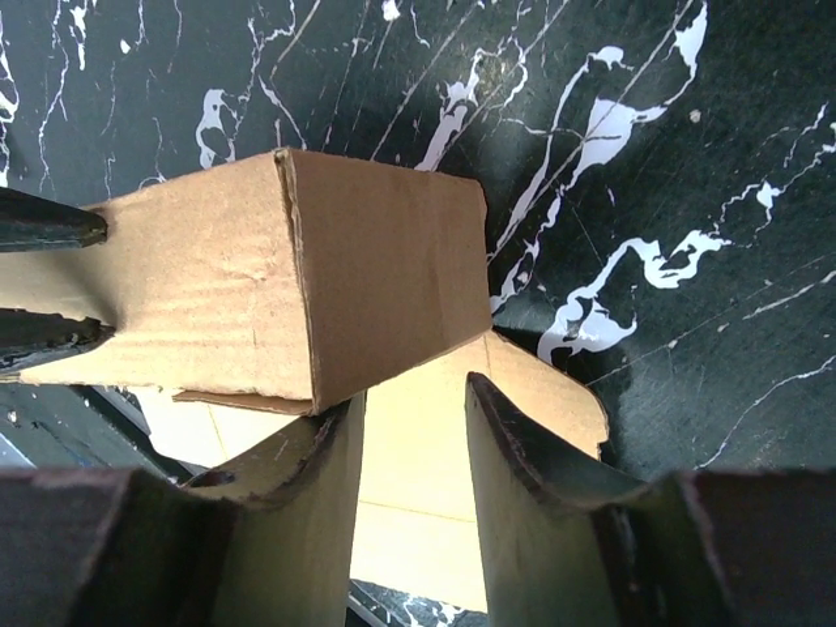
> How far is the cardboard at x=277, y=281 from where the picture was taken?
10.2 centimetres
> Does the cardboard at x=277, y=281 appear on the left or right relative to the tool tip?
left
